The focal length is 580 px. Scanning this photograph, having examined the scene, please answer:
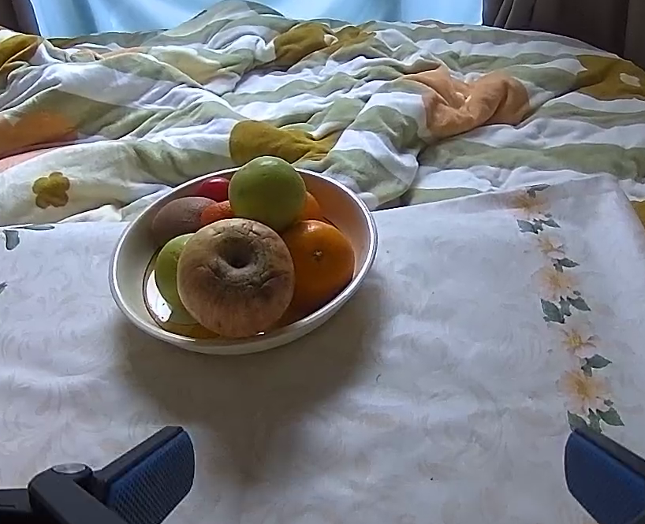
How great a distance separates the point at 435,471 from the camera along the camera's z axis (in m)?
0.315

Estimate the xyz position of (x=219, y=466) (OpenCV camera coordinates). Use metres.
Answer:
(-0.062, 0.119, 0.328)

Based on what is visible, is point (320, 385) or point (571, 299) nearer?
point (320, 385)

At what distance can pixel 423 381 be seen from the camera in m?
0.362

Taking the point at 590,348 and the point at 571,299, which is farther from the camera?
the point at 571,299

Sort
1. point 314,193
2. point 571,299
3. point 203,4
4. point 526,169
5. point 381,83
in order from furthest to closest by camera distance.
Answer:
point 203,4, point 381,83, point 526,169, point 314,193, point 571,299

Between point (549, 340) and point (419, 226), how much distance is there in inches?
6.00

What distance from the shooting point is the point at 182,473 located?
0.407 ft

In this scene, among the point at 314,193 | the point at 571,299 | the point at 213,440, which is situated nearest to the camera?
the point at 213,440

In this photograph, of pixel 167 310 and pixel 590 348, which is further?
pixel 167 310

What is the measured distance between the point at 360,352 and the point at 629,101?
34.52 inches

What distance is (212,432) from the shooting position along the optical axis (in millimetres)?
347

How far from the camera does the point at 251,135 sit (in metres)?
0.872

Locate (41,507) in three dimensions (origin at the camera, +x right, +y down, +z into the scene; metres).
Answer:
(-0.046, 0.038, 0.080)

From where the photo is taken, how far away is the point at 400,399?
354 millimetres

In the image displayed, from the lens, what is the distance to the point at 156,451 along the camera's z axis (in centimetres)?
11.8

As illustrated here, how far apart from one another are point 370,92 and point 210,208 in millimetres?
665

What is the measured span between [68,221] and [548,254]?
68.8cm

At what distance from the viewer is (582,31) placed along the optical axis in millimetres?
1346

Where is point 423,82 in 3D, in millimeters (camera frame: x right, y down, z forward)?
(172, -314, 981)

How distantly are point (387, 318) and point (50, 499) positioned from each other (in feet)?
1.108

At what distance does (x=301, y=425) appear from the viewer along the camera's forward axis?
34.6 centimetres

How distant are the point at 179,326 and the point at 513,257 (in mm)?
257
